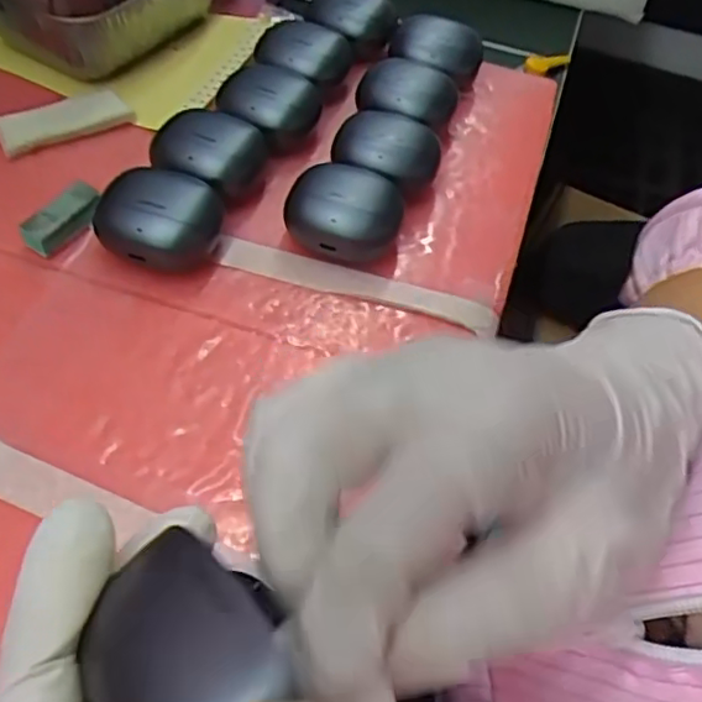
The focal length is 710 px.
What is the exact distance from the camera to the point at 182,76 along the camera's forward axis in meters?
0.427

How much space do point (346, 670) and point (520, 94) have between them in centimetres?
41.7

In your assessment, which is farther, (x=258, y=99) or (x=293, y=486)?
(x=258, y=99)

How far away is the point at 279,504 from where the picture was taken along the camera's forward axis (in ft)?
0.484

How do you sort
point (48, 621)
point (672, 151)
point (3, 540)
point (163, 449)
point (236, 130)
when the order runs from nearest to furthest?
point (48, 621), point (3, 540), point (163, 449), point (236, 130), point (672, 151)

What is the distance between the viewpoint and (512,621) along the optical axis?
0.474 ft

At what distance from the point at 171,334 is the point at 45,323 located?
0.185 ft

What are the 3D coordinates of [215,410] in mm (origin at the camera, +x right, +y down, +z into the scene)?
(-57, 25, 299)

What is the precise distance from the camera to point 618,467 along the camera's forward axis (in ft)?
0.521

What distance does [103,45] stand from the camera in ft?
1.295

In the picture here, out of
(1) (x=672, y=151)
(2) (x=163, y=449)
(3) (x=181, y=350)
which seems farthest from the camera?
(1) (x=672, y=151)

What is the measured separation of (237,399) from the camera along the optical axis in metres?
0.302

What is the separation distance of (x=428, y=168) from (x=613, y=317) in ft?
0.549

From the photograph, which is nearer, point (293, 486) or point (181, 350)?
point (293, 486)

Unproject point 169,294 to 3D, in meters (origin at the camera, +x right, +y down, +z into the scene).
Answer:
(-0.084, -0.026, 0.332)

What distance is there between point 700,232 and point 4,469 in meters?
0.293

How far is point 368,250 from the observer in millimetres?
342

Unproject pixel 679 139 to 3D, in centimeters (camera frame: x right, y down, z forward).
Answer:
(60.3, -39.0, 131.0)

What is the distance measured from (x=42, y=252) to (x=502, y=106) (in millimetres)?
289

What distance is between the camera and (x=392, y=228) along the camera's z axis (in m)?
0.346

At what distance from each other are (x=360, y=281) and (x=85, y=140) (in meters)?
0.170

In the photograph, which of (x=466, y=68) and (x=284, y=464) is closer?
(x=284, y=464)

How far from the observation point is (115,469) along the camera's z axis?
27.9 centimetres
